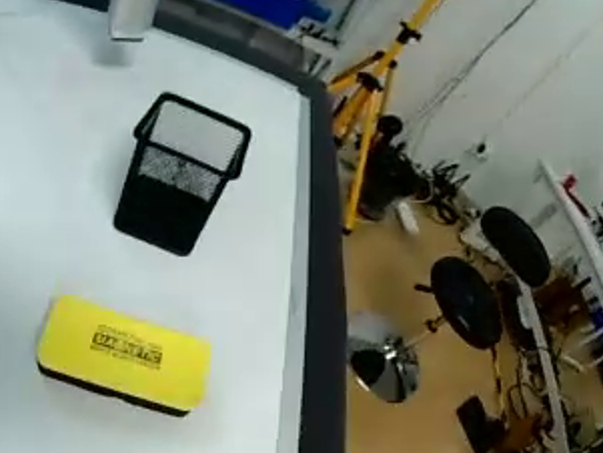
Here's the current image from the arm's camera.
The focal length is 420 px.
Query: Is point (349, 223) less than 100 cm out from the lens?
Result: no
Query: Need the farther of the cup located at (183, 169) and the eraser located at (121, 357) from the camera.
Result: cup
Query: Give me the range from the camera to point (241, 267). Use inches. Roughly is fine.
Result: 15
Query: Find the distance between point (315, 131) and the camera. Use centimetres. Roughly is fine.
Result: 62
